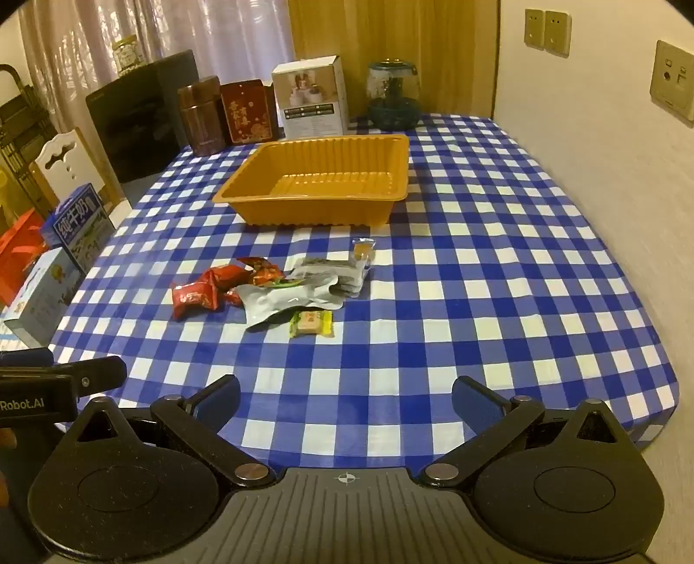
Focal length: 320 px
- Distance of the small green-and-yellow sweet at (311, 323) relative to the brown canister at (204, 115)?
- 0.623 m
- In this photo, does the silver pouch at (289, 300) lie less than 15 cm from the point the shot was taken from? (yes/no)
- no
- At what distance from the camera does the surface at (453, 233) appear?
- 0.422 m
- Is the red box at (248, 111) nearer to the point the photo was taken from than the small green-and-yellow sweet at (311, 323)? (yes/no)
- no
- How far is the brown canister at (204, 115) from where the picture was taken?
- 0.625 m
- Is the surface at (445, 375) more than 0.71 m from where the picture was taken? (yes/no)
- no
